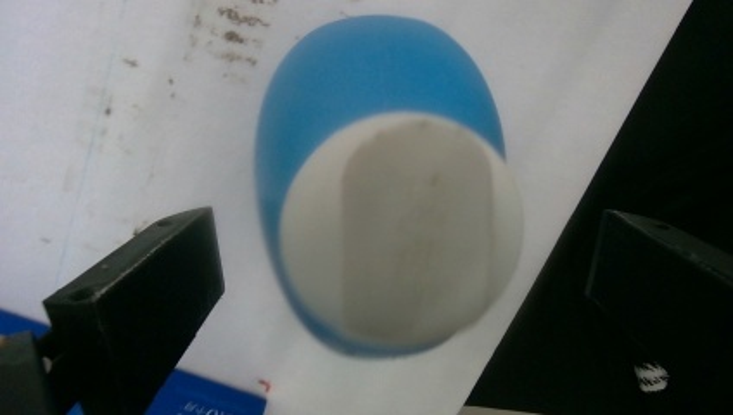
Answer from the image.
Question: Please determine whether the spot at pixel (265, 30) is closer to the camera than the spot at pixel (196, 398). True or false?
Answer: true

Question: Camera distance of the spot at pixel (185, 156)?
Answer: 22.8 cm

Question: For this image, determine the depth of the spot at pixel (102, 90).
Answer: 21.6 cm

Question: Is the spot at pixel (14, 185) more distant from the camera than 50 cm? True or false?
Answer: false

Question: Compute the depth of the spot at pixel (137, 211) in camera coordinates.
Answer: 23.4 cm

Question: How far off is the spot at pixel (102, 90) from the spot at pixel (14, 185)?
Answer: 8.2 cm

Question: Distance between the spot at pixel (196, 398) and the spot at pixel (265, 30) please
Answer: 23.8 cm

